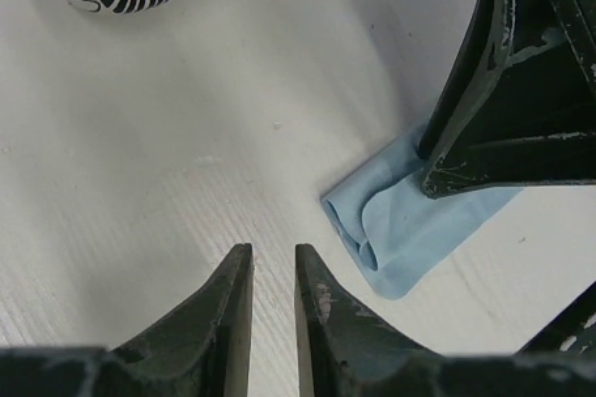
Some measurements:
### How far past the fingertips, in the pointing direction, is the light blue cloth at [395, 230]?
Around 2 inches.

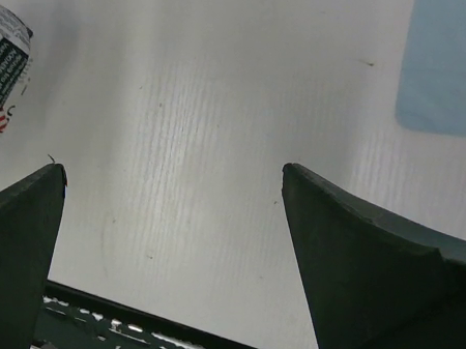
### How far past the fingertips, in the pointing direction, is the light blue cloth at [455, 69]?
Around 4 inches.

